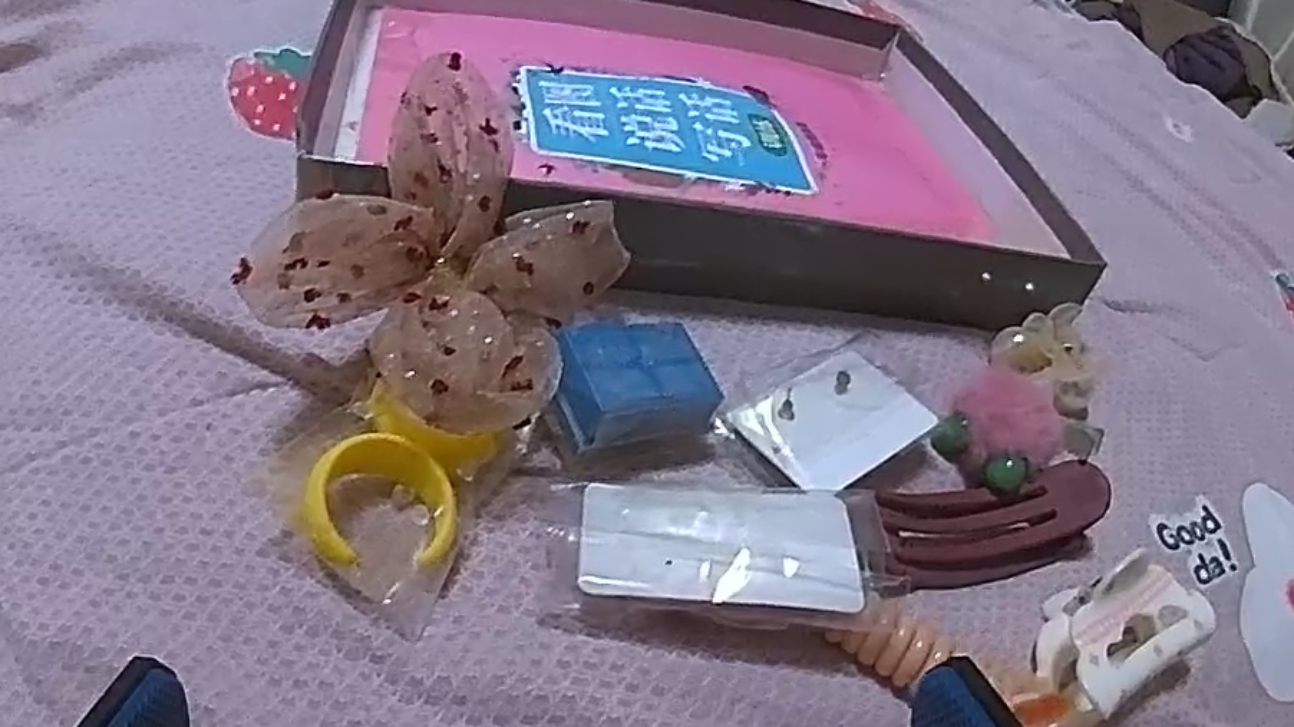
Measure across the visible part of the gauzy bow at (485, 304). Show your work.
True size ≈ 6.7 cm
Opposite edges: (369, 196), (558, 373)
Size in the image = √((558 - 369)² + (373 - 196)²) = 259 px
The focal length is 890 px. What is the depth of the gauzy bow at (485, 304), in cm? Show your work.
Distance from the camera = focal length × true size / size in the image = 890 × 6.7 / 259 = 23.0 cm
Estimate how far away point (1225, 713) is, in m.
0.230
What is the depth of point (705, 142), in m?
0.361
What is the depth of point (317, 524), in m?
0.198
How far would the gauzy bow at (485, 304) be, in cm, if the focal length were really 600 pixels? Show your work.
Distance from the camera = focal length × true size / size in the image = 600 × 6.7 / 259 = 15.5 cm
